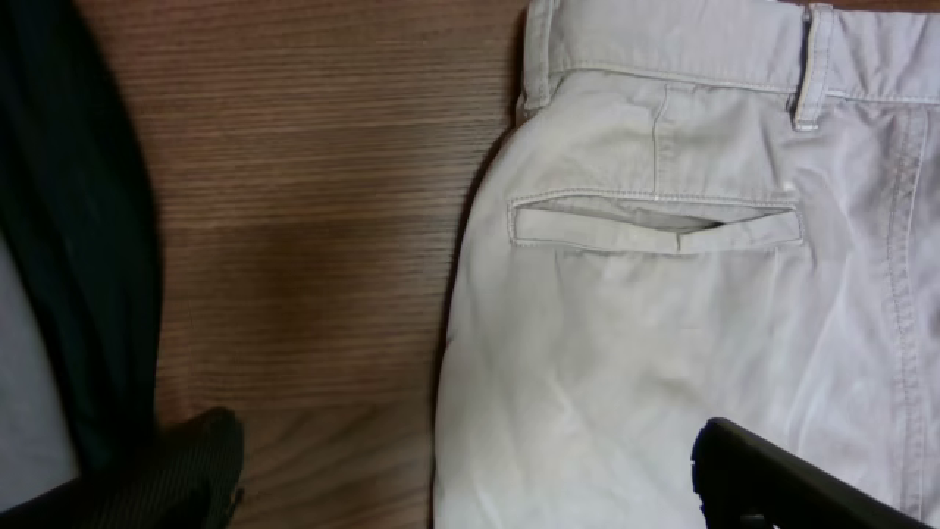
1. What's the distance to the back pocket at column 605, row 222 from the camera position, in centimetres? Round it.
22
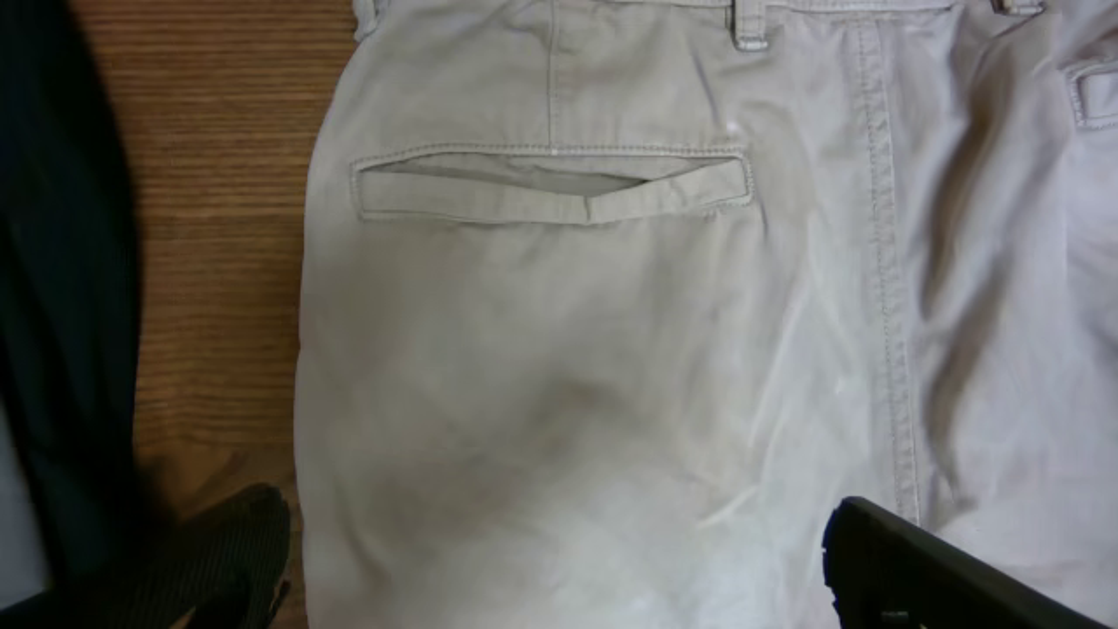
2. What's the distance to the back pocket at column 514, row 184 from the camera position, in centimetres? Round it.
22
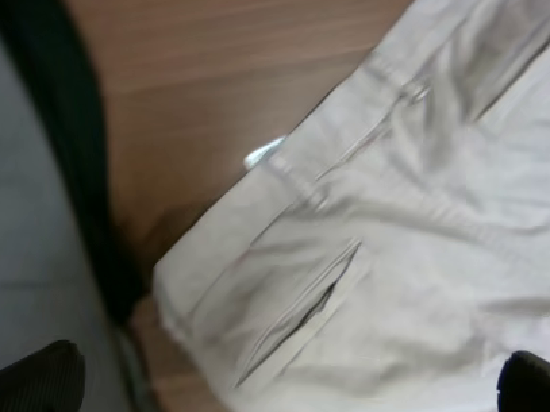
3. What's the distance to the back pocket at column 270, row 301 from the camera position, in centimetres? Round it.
34
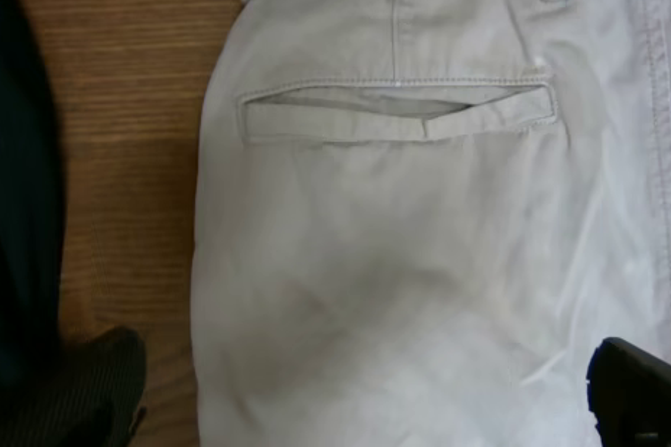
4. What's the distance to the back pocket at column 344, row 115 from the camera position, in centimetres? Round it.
23
